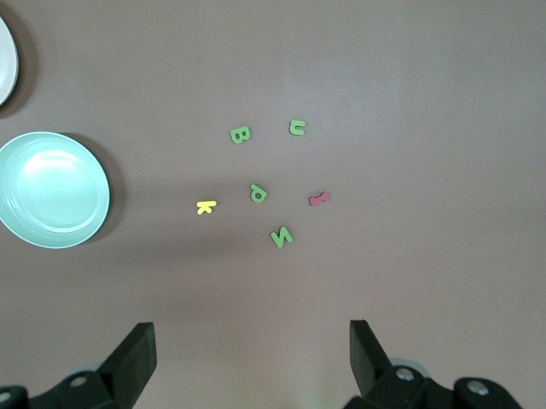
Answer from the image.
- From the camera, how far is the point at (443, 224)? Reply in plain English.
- Around 23.5 in.
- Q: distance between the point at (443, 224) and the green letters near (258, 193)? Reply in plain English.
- I get 13.4 in.
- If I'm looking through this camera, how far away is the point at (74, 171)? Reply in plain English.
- Around 22.0 in.
